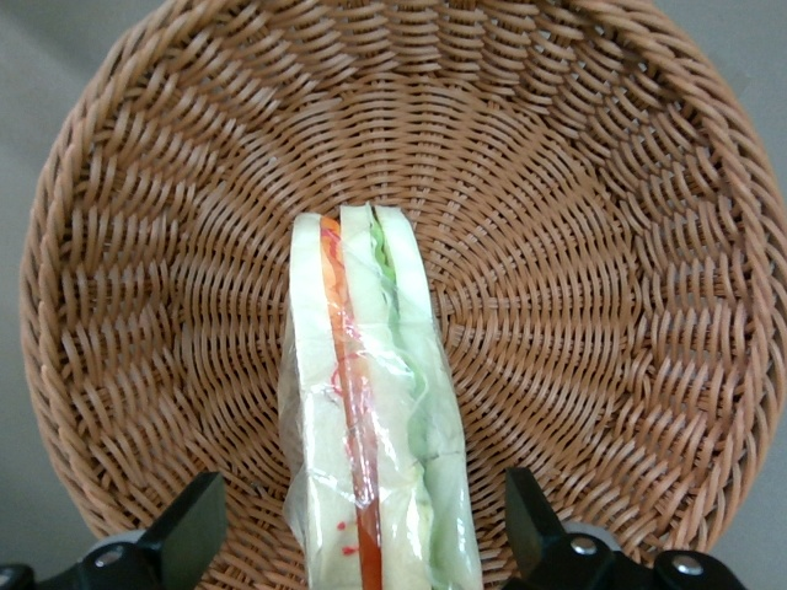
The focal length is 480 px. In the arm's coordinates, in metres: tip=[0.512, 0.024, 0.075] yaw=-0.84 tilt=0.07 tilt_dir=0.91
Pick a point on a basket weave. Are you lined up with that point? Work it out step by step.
Basket weave: at (578, 169)
Spot straight below the gripper: (361, 454)
Offset right in the picture ~ 0.095 m
Offset up in the picture ~ 0.106 m
Picture right, in the arm's axes = (cos(yaw), sin(yaw)) = (cos(-0.84), sin(-0.84)) = (0.667, -0.745)
Picture up, in the arm's axes = (-sin(yaw), cos(yaw)) = (0.745, 0.667)
Move = offset right * picture right + offset up * picture up = 0.095 * (0.667, -0.745) + 0.106 * (0.745, 0.667) = (0.142, 0.000) m
New position = tip + move = (0.512, 0.024) + (0.142, 0.000) = (0.654, 0.024) m
Distance to move = sqrt(0.142**2 + 0.000**2) = 0.142 m
Lined up (within 0.02 m)? 0.142 >= 0.02, so no
